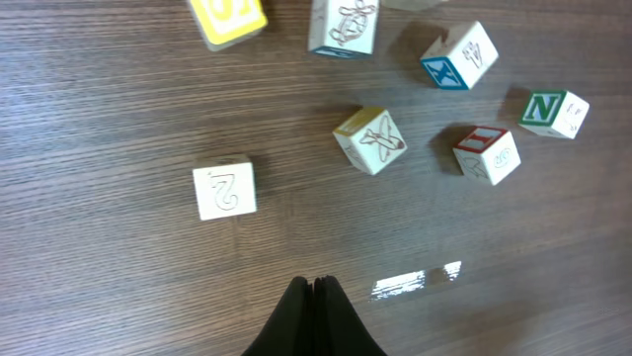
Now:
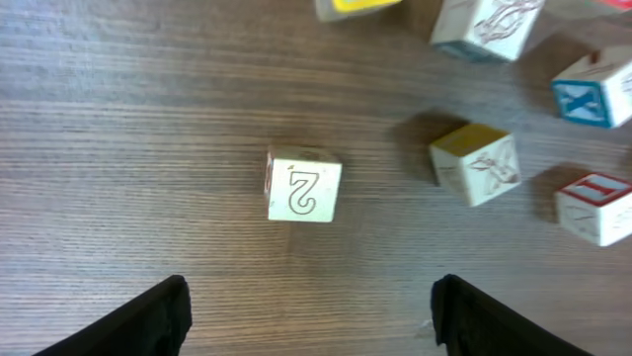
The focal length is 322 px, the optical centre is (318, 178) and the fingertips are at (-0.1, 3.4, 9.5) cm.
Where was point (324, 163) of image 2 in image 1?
[237, 164]
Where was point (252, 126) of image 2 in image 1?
[176, 147]
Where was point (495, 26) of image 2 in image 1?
[345, 30]
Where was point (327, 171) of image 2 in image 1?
[240, 170]
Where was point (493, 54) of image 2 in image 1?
[354, 52]
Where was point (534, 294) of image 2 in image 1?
[464, 238]
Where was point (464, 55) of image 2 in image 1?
[337, 55]
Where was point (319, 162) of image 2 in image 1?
[232, 164]
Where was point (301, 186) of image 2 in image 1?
[222, 187]
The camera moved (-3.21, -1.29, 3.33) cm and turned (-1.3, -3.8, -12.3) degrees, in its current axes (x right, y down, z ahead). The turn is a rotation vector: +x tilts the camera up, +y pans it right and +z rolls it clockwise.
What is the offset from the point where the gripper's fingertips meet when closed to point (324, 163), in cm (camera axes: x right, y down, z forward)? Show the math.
Match in image 1: (237, 164)
Lens distortion: small
With the camera's turn undone = (237, 164) rotated by (1.3, 3.8, 12.3) degrees = (265, 142)
Disparity in x = 265 - 324 = -59 px
Pixels from centre = 265 - 318 = -53 px
Depth = (focal length · move right - pixels from centre · move ahead) / disparity = (322 · (-3.21) - (-53) · 3.33) / (-59) = (-1033.62 - (-176.49)) / (-59) = -857.13 / (-59) = 14.5 cm
Right of the camera = (x - centre x) · depth / focal length = (324 - 318) · 14.5 / 322 = 0.3 cm
Down from the camera = (y - centre y) · depth / focal length = (163 - 178) · 14.5 / 322 = -0.7 cm
Offset = (right, down, depth) - fingertips = (0.3, -0.7, 14.5) - (-0.1, 3.4, 9.5) = (0.4, -4.1, 5.0) cm
Between the fingers? no
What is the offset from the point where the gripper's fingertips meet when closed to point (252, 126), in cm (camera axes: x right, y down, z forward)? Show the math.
Match in image 1: (176, 147)
Lens distortion: small
With the camera's turn undone = (176, 147) rotated by (1.3, 3.8, 12.3) degrees = (211, 114)
Disparity in x = 211 - 252 = -41 px
Pixels from centre = 211 - 318 = -107 px
Depth = (focal length · move right - pixels from centre · move ahead) / disparity = (322 · (-3.21) - (-107) · 3.33) / (-41) = (-1033.62 - (-356.31)) / (-41) = -677.31 / (-41) = 16.5 cm
Right of the camera = (x - centre x) · depth / focal length = (252 - 318) · 16.5 / 322 = -3.4 cm
Down from the camera = (y - centre y) · depth / focal length = (126 - 178) · 16.5 / 322 = -2.7 cm
Offset = (right, down, depth) - fingertips = (-3.4, -2.7, 16.5) - (-0.1, 3.4, 9.5) = (-3.3, -6.1, 7.0) cm
Between the fingers? no
